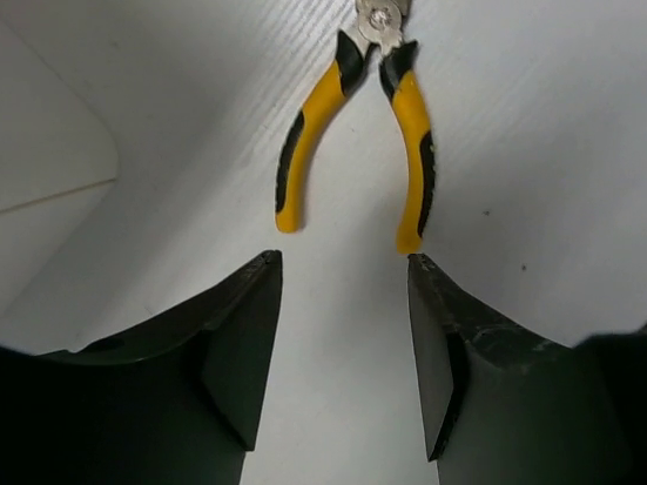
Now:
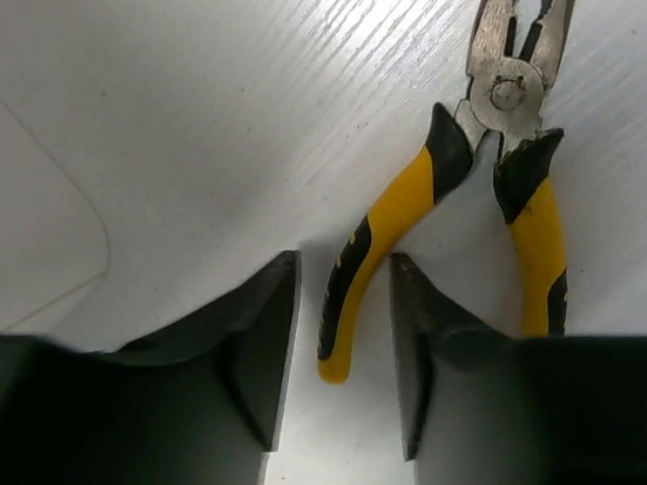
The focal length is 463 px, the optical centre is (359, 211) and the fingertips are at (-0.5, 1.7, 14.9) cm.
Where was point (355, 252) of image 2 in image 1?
[295, 132]
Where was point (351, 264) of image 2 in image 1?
[293, 140]
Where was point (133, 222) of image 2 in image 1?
[138, 138]
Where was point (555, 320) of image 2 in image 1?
[426, 160]
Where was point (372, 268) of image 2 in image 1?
[307, 142]
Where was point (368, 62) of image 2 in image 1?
[295, 10]
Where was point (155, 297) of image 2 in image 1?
[156, 194]
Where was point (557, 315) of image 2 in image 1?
[427, 157]
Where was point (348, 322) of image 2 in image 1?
[294, 183]
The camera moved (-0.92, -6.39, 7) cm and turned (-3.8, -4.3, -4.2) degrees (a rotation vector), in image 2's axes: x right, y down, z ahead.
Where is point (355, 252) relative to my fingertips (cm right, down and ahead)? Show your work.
Same point in image 1: (295, 132)
Lens distortion: small
With the camera's turn undone = (295, 132) rotated by (3.8, 4.3, 4.2) degrees = (337, 97)
Disparity in y = 97 - 252 = -155 px
Pixels from centre = 97 - 211 = -114 px
Depth = (focal length · move down - pixels from centre · move ahead) / disparity = (463 · (-6.39) - (-114) · 7) / (-155) = (-2958.57 - (-798)) / (-155) = -2160.57 / (-155) = 13.9 cm
Right of the camera = (x - centre x) · depth / focal length = (355 - 359) · 13.9 / 463 = -0.1 cm
Down from the camera = (y - centre y) · depth / focal length = (252 - 211) · 13.9 / 463 = 1.2 cm
Offset = (right, down, depth) - fingertips = (-0.1, 1.2, 13.9) - (-0.5, 1.7, 14.9) = (0.4, -0.5, -1.0) cm
Would the fingertips close on that exact spot? maybe
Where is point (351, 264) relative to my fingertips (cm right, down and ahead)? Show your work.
Same point in image 1: (293, 140)
Lens distortion: small
With the camera's turn undone = (293, 140) rotated by (3.8, 4.3, 4.2) degrees = (334, 105)
Disparity in y = 105 - 264 = -159 px
Pixels from centre = 105 - 211 = -106 px
Depth = (focal length · move down - pixels from centre · move ahead) / disparity = (463 · (-6.39) - (-106) · 7) / (-159) = (-2958.57 - (-742)) / (-159) = -2216.57 / (-159) = 13.9 cm
Right of the camera = (x - centre x) · depth / focal length = (351 - 359) · 13.9 / 463 = -0.2 cm
Down from the camera = (y - centre y) · depth / focal length = (264 - 211) · 13.9 / 463 = 1.6 cm
Offset = (right, down, depth) - fingertips = (-0.2, 1.6, 13.9) - (-0.5, 1.7, 14.9) = (0.3, -0.1, -1.0) cm
Would the fingertips close on that exact spot? yes
